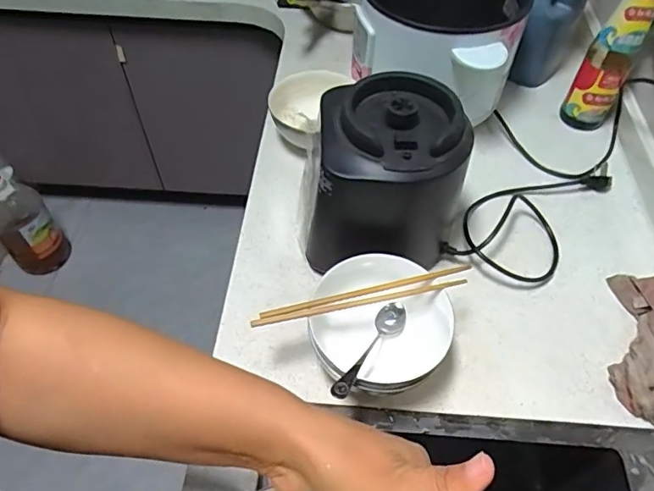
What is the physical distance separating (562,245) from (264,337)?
0.413m

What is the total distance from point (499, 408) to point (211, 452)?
365 mm

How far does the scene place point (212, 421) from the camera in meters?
0.279

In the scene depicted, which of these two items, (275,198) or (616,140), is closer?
(275,198)

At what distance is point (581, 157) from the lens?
0.838 meters

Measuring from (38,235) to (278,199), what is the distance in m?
1.148

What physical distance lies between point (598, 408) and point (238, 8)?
1.025m

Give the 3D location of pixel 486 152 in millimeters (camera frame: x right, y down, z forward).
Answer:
(249, -145, 787)

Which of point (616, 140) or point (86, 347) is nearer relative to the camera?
point (86, 347)

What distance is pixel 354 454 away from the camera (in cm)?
27.0

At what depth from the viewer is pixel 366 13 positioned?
0.729 m

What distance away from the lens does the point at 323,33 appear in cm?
101.0

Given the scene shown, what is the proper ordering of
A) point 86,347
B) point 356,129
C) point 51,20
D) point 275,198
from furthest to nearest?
1. point 51,20
2. point 275,198
3. point 356,129
4. point 86,347

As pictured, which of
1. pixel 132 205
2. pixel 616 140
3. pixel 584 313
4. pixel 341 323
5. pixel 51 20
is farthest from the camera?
pixel 132 205

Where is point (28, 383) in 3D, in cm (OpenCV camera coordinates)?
(-16.5, 7.6, 27.9)

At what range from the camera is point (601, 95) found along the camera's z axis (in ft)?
2.573

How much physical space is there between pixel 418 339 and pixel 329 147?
22.2cm

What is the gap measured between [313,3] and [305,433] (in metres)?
0.862

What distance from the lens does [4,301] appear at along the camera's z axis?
11.76 inches

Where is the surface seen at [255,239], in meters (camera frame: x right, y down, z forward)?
(-0.096, -0.007, 0.675)

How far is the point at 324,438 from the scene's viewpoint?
274 mm

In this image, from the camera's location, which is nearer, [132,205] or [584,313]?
[584,313]

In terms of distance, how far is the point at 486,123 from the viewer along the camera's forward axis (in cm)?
80.5
